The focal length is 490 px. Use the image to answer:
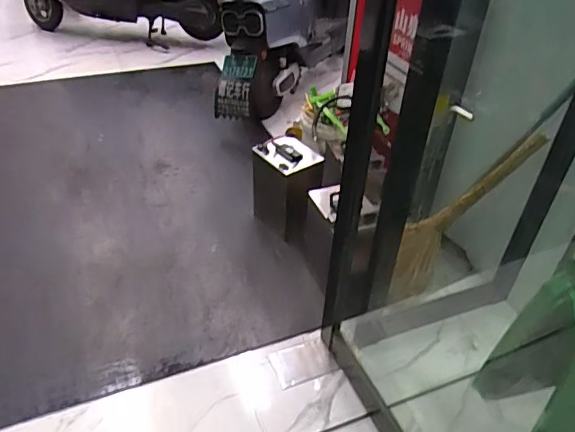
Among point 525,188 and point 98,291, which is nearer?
point 525,188

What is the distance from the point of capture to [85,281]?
1.755 meters

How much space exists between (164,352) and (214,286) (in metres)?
0.299

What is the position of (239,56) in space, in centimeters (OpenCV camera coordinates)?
(-25.6, -85.1, 259.6)

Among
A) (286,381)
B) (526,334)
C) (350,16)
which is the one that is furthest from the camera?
(350,16)

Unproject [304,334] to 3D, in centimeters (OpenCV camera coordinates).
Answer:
(5.6, 38.6, 158.2)

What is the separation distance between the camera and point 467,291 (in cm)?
164.0

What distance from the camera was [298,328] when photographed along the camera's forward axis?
1.603 meters

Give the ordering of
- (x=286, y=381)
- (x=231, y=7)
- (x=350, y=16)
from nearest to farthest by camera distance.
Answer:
(x=286, y=381) → (x=231, y=7) → (x=350, y=16)

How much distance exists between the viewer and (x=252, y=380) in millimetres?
1464

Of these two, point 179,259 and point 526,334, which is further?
point 179,259

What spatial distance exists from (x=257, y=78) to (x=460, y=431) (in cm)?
209.2

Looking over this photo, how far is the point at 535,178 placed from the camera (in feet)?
4.888

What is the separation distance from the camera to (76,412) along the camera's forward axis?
4.435 ft

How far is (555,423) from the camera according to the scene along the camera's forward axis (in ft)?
3.437

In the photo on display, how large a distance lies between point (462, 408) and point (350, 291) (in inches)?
18.78

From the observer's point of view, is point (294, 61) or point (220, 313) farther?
point (294, 61)

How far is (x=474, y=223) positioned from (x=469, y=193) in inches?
11.14

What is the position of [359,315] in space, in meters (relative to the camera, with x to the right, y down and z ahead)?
(0.243, 0.337, 1.649)

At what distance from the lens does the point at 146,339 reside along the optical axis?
5.381ft

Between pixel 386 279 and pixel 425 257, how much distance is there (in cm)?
15.2

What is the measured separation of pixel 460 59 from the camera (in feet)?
5.786

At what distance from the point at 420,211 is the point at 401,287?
38.9cm
